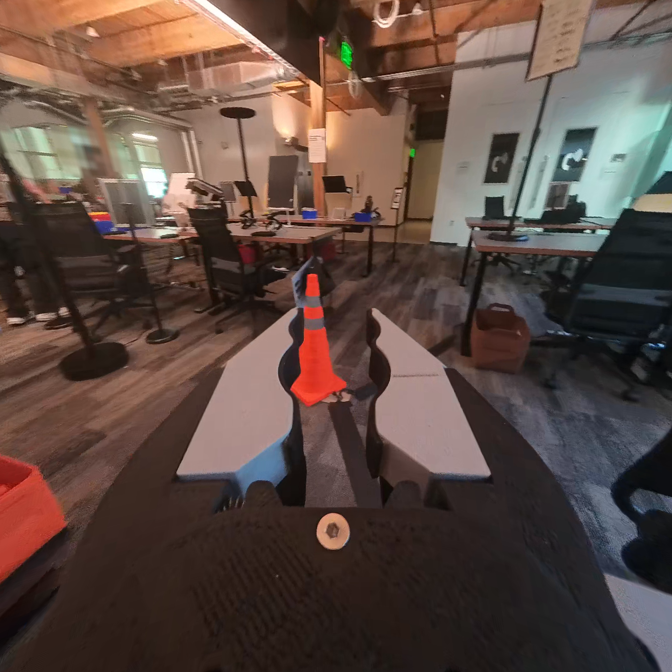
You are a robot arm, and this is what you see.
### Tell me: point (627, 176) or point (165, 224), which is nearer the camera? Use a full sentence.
Of point (627, 176) and point (165, 224), the lower depth value goes to point (165, 224).

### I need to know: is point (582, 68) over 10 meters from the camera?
No.

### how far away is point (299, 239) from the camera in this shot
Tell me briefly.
The camera's distance to point (299, 239) comes out to 2.02 meters.

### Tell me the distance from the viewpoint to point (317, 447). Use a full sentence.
Seen from the camera, point (317, 447) lies at a depth of 1.36 meters.

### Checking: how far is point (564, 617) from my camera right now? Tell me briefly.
Point (564, 617) sits 0.04 meters from the camera.

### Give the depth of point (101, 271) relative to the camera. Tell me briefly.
The distance from the camera to point (101, 271) is 2.21 meters.

